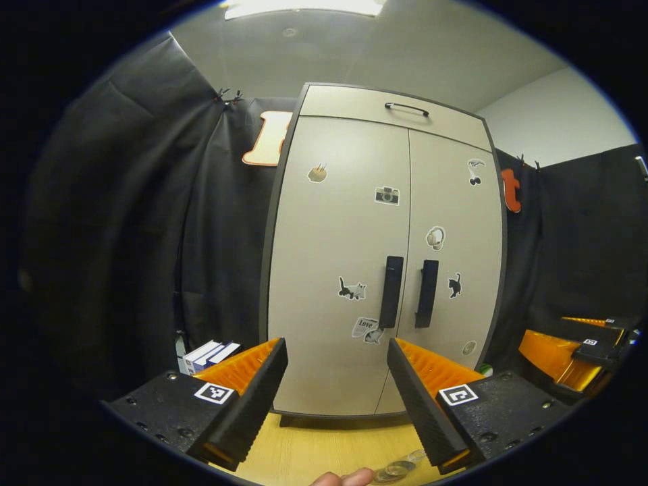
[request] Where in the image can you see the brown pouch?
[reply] There isn't a brown pouch in this view.
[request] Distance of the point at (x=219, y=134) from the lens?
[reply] The distance from the camera to the point at (x=219, y=134) comes out to 73.7 cm.
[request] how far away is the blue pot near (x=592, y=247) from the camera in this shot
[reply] I don't see the blue pot anywhere in the frame.
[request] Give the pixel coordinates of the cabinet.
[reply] (x=381, y=256)
